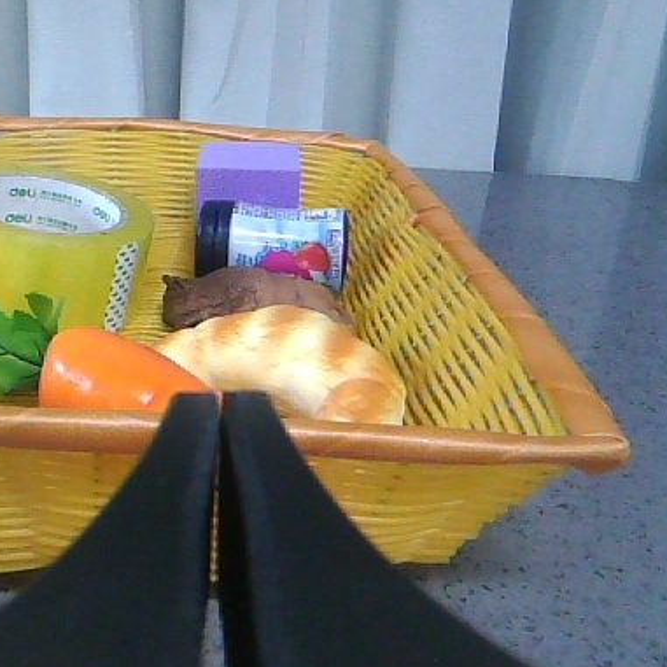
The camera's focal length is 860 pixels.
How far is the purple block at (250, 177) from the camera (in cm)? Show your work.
Actual span: about 5.7 cm
Opposite edges: (196, 177), (300, 177)
Span in the image = 300 - 196 = 104 px
Depth = focal length * actual span / span in the image = 860 * 5.7 / 104 = 47.1 cm
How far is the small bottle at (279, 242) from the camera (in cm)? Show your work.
Actual span: about 7.8 cm
Opposite edges: (196, 234), (346, 250)
Span in the image = sqrt((346 - 196)^2 + (250 - 234)^2) = 151 px
Depth = focal length * actual span / span in the image = 860 * 7.8 / 151 = 44.4 cm
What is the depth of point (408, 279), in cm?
40.1
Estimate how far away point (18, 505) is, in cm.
22.3
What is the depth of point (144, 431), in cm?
20.2
